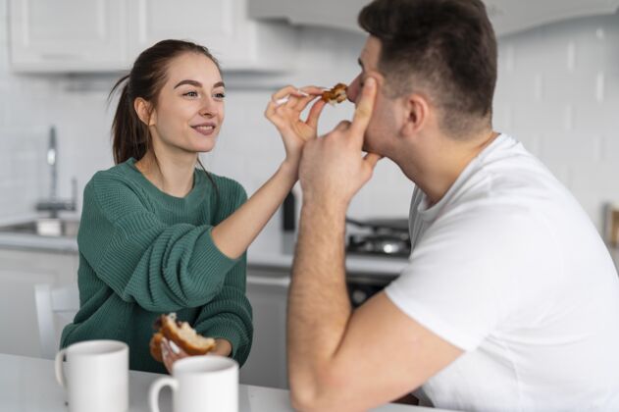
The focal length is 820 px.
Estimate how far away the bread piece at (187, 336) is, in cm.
132.8
